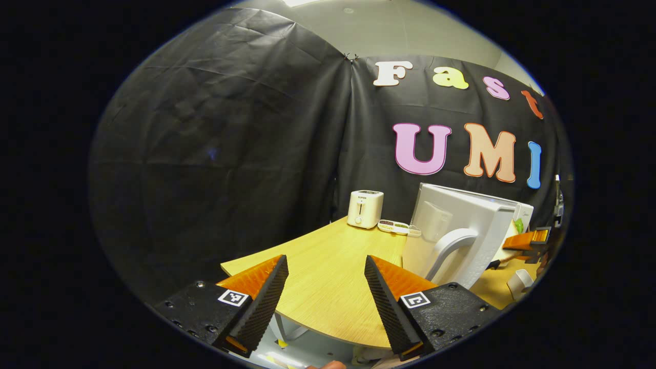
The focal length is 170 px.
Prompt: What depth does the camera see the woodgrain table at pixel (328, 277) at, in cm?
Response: 28 cm

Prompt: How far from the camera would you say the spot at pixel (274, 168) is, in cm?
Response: 55 cm

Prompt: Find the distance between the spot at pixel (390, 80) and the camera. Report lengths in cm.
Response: 75 cm

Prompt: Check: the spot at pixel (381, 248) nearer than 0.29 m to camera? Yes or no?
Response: No

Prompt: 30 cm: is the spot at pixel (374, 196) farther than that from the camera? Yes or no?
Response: Yes

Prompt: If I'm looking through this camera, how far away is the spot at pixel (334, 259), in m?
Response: 0.36 m

